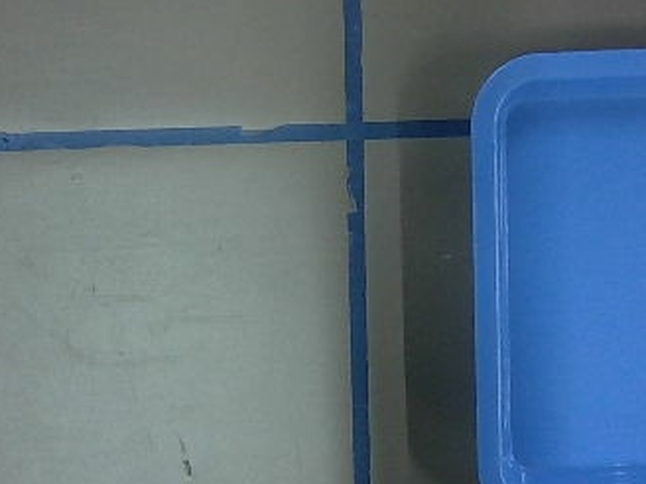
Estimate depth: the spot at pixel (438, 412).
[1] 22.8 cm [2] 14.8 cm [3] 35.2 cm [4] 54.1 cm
4
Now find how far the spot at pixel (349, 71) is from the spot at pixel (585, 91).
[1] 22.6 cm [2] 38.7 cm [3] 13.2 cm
3
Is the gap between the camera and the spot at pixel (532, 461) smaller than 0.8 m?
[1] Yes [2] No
1
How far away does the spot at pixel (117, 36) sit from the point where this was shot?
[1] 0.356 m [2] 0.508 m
2
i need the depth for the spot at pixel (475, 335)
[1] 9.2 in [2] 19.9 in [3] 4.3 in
2
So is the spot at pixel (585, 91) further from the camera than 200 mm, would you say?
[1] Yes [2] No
1
